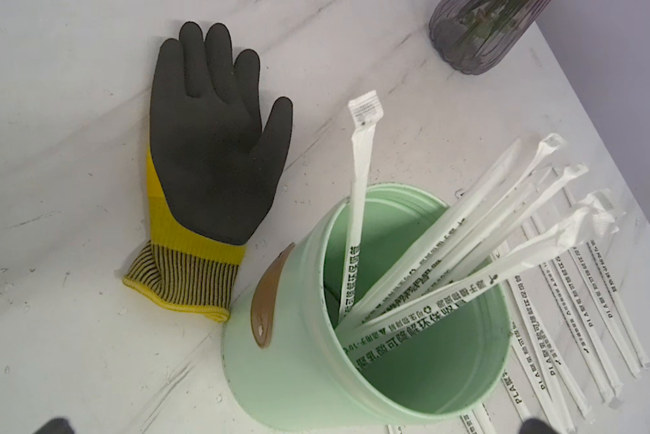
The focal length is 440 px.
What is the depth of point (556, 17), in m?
0.73
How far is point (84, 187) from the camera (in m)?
0.31
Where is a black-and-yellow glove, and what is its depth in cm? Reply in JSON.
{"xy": [216, 160], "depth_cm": 34.8}
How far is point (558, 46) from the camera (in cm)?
73.7
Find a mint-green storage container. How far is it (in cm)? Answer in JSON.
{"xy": [295, 381], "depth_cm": 22.1}
